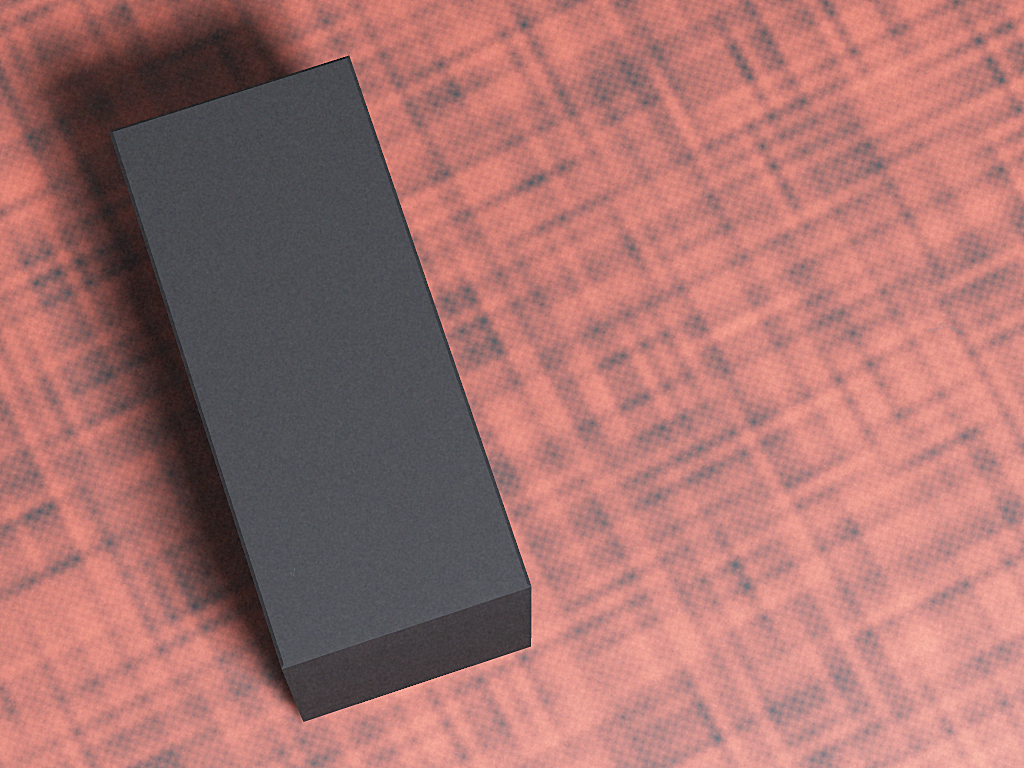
the block at pixel (326, 388) depth (centimeters):
52.5
depth of the spot at pixel (89, 509) (centimeters):
57.4
the spot at pixel (322, 622) depth from viewpoint (centimeters):
51.5
camera-to-spot at pixel (750, 408) distance (centimeters):
57.9
camera depth of the spot at pixel (195, 167) (centimeters):
53.5
